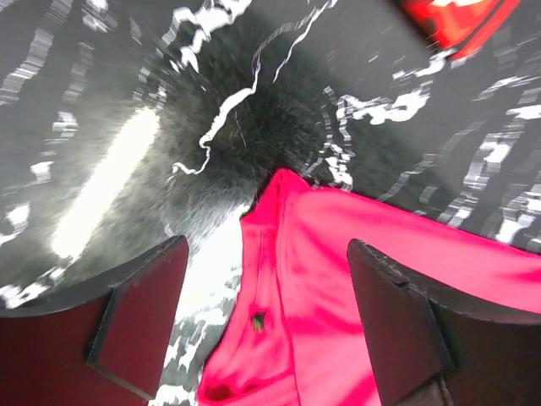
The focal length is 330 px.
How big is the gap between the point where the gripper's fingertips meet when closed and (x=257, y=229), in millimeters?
89

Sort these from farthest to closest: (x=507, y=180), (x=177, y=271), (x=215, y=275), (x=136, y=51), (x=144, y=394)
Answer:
(x=507, y=180), (x=215, y=275), (x=136, y=51), (x=177, y=271), (x=144, y=394)

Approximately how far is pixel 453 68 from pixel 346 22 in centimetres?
8.7

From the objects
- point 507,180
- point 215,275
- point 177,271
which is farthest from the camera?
point 507,180

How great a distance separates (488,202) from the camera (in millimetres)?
270

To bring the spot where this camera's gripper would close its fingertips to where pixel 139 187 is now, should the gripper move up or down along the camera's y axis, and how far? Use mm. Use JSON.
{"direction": "up", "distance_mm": 32}

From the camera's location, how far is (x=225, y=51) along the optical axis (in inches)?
8.08

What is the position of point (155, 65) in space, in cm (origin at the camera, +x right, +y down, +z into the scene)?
(-7.1, -8.6, 20.0)

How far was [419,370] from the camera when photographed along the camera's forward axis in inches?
3.18

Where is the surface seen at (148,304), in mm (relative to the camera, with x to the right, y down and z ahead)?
(-39, 31, 102)

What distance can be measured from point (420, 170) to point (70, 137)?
0.244m

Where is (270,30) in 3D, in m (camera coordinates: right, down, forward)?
(-0.001, -0.111, 0.207)

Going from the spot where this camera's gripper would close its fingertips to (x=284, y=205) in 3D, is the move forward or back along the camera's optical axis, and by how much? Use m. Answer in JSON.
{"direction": "forward", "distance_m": 0.083}

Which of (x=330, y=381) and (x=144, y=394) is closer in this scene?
(x=144, y=394)

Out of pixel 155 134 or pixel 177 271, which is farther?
pixel 155 134

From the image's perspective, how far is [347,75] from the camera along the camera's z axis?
0.223 meters

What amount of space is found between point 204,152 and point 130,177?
0.051m

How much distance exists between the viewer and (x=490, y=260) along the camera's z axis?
0.918 ft

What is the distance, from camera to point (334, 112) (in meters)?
0.227

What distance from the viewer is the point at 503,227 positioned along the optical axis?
280mm

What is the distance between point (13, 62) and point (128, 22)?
6.9 centimetres

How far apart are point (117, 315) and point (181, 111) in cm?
15.6

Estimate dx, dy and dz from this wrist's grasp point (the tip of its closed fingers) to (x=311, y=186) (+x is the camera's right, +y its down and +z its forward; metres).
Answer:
(0.030, -0.033, 0.084)

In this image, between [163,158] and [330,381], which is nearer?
[163,158]

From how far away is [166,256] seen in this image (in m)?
0.119

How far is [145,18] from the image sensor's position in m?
0.193

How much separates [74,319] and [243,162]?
6.71 inches
